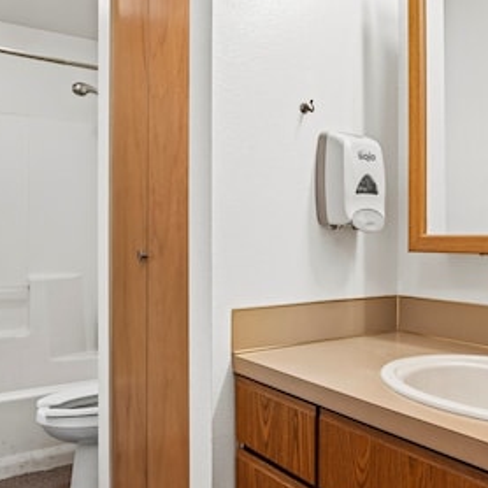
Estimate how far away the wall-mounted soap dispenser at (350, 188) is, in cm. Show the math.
Edges: (351, 134), (351, 229)
Actual span ≈ 26.0 cm
Span in pixels = 229 - 134 = 95 px
Focal length ≈ 550 px
Depth = focal length · actual span / span in pixels = 550 · 26.0 / 95 = 150.5 cm
